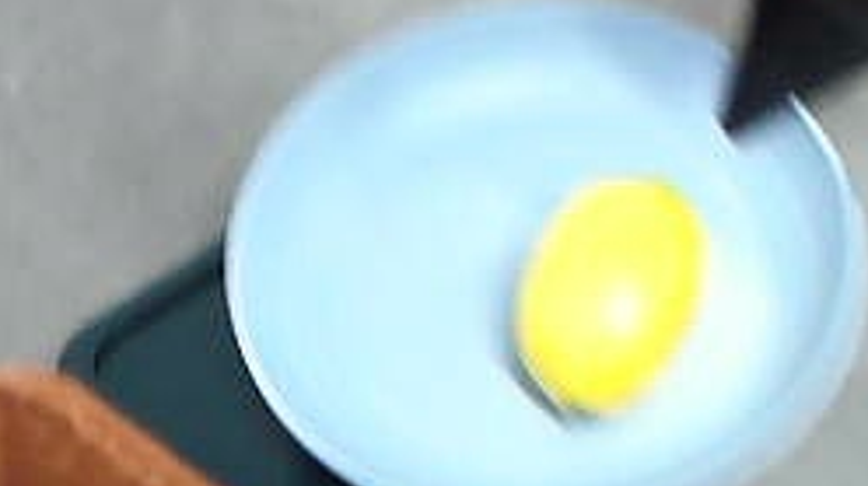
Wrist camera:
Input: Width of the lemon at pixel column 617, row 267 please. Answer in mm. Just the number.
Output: 58
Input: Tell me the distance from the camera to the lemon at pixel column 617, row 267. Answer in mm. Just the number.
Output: 532
